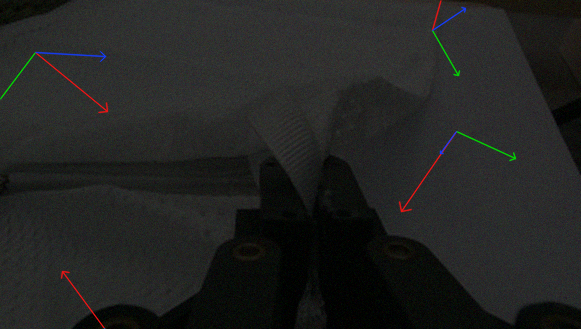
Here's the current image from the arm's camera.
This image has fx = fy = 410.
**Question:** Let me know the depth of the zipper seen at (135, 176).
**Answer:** roughly 0.217 m

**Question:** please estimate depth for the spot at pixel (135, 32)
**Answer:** roughly 0.381 m

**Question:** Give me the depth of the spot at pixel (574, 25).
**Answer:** roughly 1.937 m

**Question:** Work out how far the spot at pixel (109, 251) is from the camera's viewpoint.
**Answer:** roughly 0.185 m

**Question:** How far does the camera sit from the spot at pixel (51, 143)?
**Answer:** roughly 0.216 m

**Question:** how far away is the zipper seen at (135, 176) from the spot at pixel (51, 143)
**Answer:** roughly 0.050 m

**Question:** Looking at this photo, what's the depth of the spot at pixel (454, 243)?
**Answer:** roughly 0.197 m

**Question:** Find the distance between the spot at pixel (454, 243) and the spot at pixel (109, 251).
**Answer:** roughly 0.164 m

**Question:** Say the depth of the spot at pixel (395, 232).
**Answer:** roughly 0.201 m

